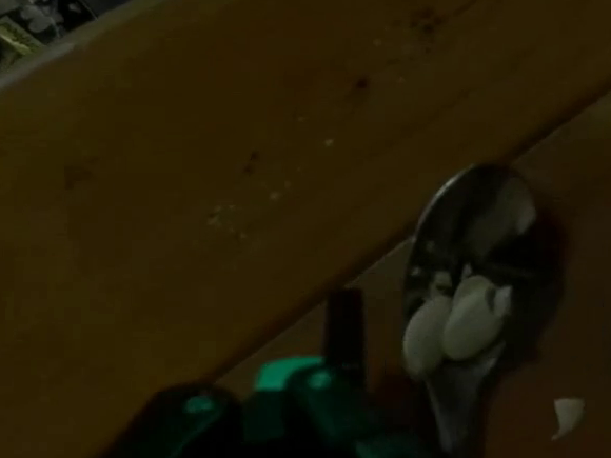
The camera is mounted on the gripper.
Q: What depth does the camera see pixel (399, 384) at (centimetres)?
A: 18 cm
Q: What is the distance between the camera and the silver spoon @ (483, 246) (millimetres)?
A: 193 mm
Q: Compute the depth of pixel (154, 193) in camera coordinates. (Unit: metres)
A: 0.18 m
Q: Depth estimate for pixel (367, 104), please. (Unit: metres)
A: 0.20 m
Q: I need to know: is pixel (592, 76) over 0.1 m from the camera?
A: yes
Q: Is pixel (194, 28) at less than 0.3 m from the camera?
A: yes
